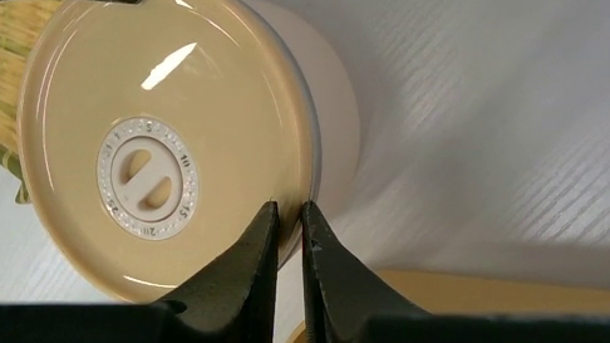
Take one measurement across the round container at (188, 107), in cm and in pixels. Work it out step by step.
Real span ≈ 12.9 cm
Opposite edges: (24, 172), (348, 79)
Apparent span = √((348 - 24)² + (172 - 79)²) = 337 px
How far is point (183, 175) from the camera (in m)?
0.162
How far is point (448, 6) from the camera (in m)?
0.187
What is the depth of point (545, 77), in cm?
17.8
